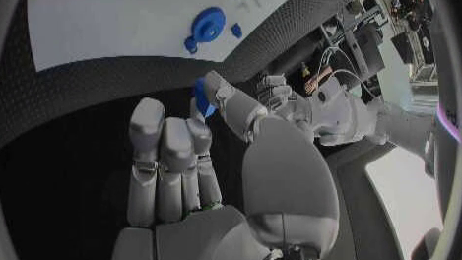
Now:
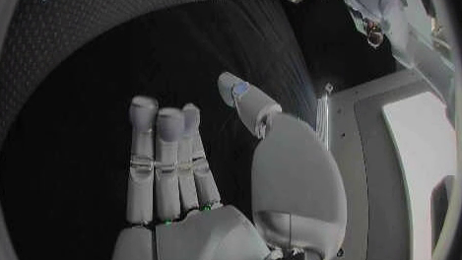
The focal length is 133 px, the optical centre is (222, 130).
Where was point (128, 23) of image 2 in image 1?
[116, 101]
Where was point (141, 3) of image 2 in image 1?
[129, 87]
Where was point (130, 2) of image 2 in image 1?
[119, 86]
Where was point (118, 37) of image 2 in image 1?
[105, 114]
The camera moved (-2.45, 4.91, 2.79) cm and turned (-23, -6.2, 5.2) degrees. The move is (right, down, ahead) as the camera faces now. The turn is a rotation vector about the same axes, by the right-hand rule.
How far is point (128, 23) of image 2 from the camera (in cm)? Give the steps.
In image 1: (116, 101)
Lens distortion: too large to triangulate
Estimated depth: about 19.4 cm
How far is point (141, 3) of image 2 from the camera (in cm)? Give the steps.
In image 1: (129, 87)
Lens distortion: too large to triangulate
Estimated depth: about 17.7 cm
